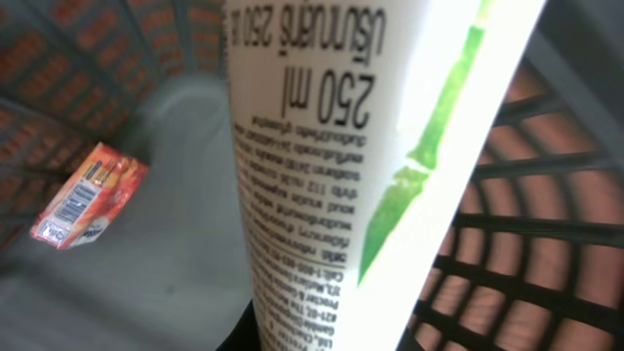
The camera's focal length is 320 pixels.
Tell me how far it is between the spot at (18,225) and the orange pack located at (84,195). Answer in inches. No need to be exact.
2 in
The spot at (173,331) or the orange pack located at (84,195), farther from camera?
the spot at (173,331)
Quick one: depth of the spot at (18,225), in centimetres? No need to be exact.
22 cm
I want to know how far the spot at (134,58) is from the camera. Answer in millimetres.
210 mm
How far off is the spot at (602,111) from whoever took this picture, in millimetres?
116 mm
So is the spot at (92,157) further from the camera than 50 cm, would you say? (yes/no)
no
